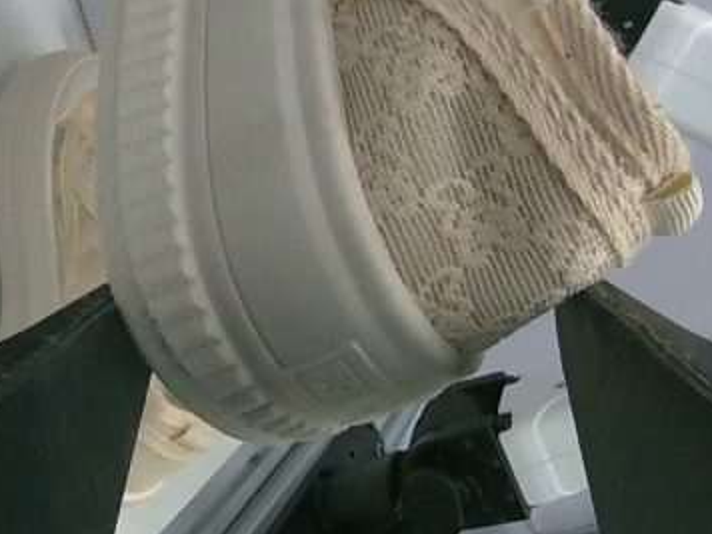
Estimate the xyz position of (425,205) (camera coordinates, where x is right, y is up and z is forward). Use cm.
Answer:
(1.0, 0.9, 11.3)

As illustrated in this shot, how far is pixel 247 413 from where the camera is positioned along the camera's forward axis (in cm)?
12.1

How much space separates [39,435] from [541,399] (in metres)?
0.392

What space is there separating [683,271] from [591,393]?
0.644 meters

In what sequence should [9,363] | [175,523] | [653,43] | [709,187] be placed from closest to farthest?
1. [9,363]
2. [653,43]
3. [175,523]
4. [709,187]

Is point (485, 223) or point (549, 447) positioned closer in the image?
point (485, 223)

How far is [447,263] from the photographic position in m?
0.114

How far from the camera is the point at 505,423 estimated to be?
0.453 metres

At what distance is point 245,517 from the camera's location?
0.485m

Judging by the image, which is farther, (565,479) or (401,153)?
(565,479)

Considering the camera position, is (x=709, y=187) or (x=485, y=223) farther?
(x=709, y=187)

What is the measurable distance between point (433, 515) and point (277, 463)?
12.0cm

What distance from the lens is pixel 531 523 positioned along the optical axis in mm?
851

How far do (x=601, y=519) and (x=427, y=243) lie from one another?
0.053 metres

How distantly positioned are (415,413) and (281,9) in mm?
622

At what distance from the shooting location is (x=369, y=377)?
0.382 feet

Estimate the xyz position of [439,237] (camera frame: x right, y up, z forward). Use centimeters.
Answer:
(1.2, 0.4, 11.4)

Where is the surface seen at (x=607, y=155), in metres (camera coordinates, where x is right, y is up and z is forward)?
(0.036, 0.016, 0.112)

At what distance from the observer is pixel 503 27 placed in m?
0.109

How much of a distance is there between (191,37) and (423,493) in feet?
1.303

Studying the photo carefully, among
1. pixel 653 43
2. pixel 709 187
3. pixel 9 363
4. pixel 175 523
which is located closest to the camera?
pixel 9 363

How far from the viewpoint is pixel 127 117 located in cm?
10.8

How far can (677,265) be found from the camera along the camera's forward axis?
2.357ft
